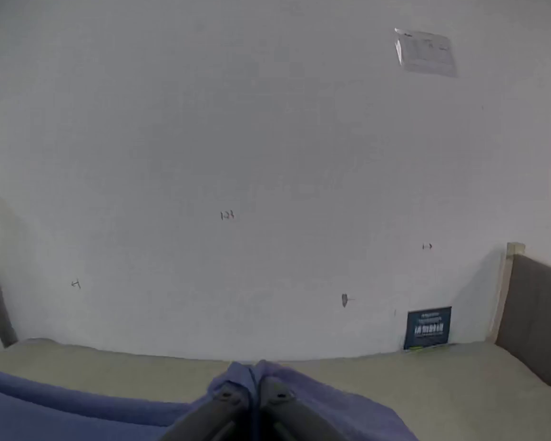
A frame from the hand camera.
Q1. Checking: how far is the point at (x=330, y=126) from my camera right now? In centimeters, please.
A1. Close to 74.2 cm.

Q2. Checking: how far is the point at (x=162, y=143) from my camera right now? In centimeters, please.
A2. Close to 76.2 cm.

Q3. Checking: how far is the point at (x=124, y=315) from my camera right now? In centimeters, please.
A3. Close to 82.5 cm.

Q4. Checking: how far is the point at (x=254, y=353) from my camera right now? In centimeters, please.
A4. Close to 81.6 cm.

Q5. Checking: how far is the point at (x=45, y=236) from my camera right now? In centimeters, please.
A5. Close to 81.2 cm.

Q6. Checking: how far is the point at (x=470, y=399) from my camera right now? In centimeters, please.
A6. Close to 46.3 cm.

